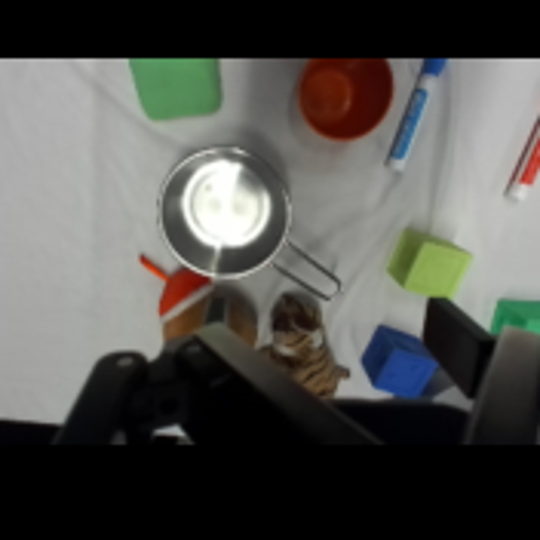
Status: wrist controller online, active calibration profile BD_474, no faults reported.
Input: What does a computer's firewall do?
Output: Filters network traffic to block unwanted connections
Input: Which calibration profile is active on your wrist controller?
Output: BD_474
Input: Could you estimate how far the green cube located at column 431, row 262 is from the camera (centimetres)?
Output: Depth: 38.7 centimeters.
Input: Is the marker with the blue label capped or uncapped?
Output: It has its blue cap on.
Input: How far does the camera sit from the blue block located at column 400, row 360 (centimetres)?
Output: I'd say 42.6 centimeters.
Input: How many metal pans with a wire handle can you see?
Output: Just one
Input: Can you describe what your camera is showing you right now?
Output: I'm looking down at a white surface with various small objects spread across it, including a shiny metal pan, coloured blocks, markers and a striped toy animal. Parts of my dark gripper reach in along the bottom of the view.
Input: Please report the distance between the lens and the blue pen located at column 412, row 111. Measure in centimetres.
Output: Roughly 37.0 centimeters from the viewpoint.
